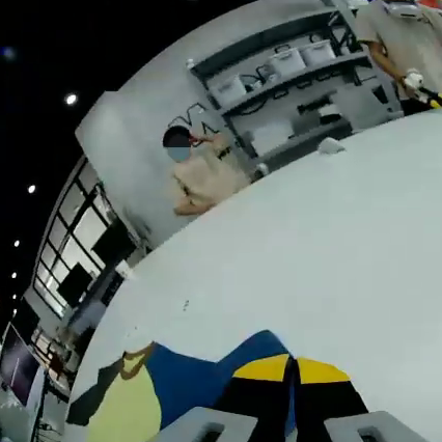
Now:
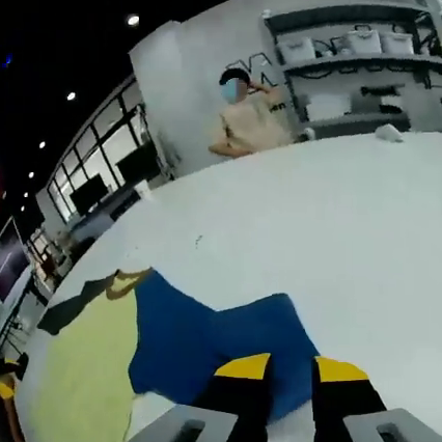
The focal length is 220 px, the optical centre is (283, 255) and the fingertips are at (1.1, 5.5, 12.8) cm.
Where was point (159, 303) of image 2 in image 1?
[169, 371]
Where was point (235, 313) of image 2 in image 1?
[230, 358]
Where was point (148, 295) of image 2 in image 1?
[158, 367]
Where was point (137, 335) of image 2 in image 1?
[159, 406]
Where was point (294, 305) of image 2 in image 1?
[277, 336]
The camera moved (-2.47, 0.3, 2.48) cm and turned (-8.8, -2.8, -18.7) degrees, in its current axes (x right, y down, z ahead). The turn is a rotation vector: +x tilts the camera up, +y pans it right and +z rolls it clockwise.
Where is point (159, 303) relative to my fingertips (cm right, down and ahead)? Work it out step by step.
Same point in image 1: (169, 371)
Lens distortion: too large to triangulate
Depth by eye ≈ 25.4 cm
Right of the camera ≈ -16.5 cm
Down from the camera ≈ 6.4 cm
Offset = (right, down, depth) − fingertips = (-16.5, 6.4, 25.4) − (1.1, 5.5, 12.8) = (-17.6, 0.9, 12.6) cm
Would the fingertips close on that exact spot? no
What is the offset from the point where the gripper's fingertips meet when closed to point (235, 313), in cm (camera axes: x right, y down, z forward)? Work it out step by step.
Same point in image 1: (230, 358)
Lens distortion: too large to triangulate
Depth by eye ≈ 21.4 cm
Right of the camera ≈ -4.9 cm
Down from the camera ≈ 5.9 cm
Offset = (right, down, depth) − fingertips = (-4.9, 5.9, 21.4) − (1.1, 5.5, 12.8) = (-6.0, 0.4, 8.6) cm
Would the fingertips close on that exact spot? no
